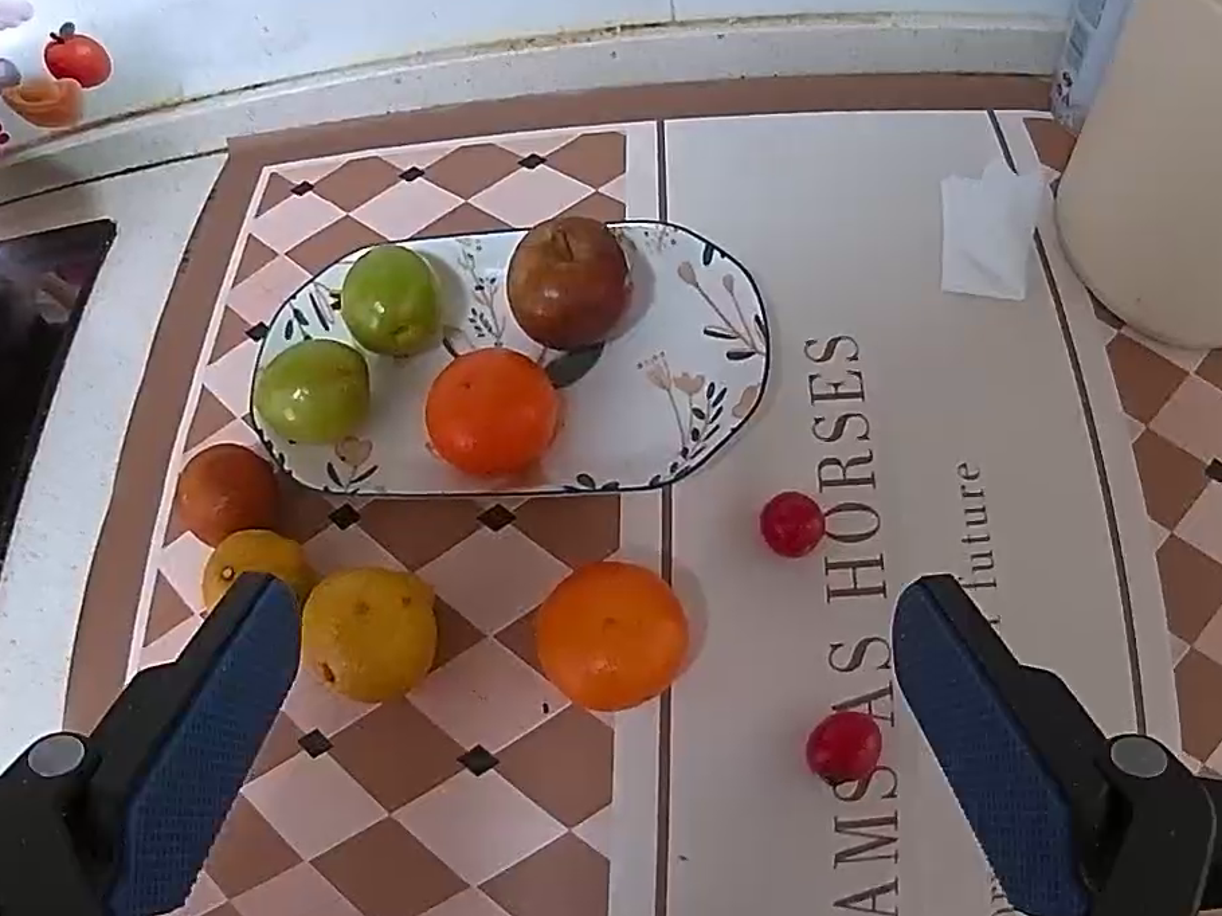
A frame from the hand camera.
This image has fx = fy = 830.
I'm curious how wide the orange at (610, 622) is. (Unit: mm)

About 61 mm.

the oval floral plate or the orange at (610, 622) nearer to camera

The orange.

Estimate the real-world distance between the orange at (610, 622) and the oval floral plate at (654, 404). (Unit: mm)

About 127 mm.

